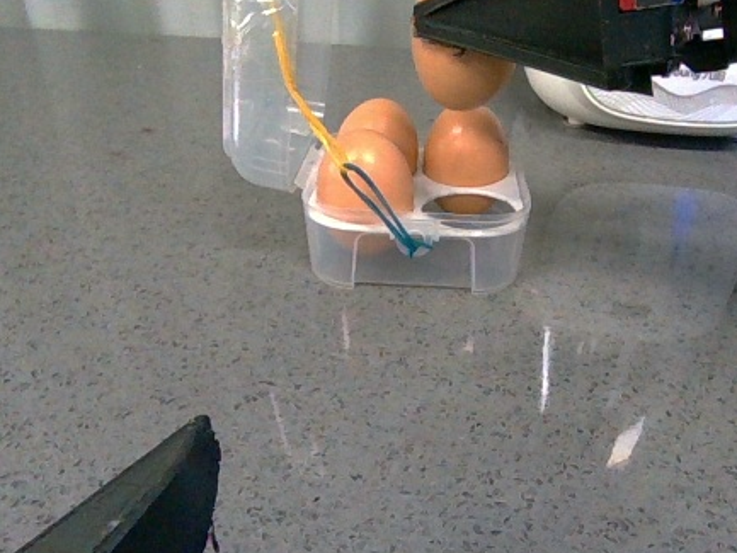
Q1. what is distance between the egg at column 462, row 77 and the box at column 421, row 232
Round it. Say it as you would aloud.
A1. six centimetres

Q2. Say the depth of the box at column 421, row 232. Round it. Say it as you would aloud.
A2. twenty-eight centimetres

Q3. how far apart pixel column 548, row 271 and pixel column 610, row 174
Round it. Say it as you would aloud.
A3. fourteen centimetres

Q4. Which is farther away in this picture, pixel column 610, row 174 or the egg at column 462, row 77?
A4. pixel column 610, row 174

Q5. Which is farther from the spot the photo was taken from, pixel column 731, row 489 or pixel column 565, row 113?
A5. pixel column 565, row 113

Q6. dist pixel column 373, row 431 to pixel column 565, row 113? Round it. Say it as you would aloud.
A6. thirty-five centimetres

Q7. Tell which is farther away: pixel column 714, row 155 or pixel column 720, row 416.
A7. pixel column 714, row 155

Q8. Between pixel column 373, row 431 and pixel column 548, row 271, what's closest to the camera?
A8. pixel column 373, row 431

